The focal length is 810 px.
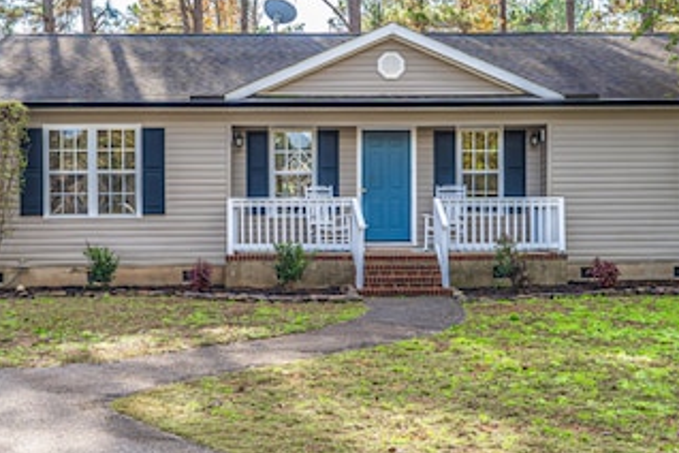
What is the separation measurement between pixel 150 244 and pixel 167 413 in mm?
7846

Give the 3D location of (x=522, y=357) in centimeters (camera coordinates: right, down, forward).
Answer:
(166, 119, 752)

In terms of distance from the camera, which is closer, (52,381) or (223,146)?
(52,381)

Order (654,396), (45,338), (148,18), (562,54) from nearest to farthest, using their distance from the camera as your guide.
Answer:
(654,396), (45,338), (562,54), (148,18)

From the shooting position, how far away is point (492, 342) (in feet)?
27.1

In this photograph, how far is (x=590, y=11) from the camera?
1179 inches

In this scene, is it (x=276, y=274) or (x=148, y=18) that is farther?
(x=148, y=18)

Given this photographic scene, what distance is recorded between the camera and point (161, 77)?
13.8 m

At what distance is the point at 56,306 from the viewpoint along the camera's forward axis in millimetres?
10681

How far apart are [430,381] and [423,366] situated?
0.57 m

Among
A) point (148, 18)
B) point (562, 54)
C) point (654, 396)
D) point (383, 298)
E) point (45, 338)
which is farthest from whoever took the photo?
point (148, 18)

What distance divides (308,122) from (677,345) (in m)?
7.07

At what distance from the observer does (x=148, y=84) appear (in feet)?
44.0

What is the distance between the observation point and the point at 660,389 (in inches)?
250

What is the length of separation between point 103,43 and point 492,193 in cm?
794

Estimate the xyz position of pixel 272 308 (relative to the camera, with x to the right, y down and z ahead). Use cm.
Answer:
(-89, 108, 1066)

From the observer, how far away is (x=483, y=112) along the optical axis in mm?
13510

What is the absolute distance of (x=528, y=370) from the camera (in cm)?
697

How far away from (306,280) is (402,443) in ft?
25.0

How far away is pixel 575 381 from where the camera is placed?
6.60 metres

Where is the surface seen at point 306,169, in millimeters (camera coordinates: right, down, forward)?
(-572, -962, 13719)

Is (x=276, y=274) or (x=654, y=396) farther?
(x=276, y=274)

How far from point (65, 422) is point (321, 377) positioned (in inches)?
84.4
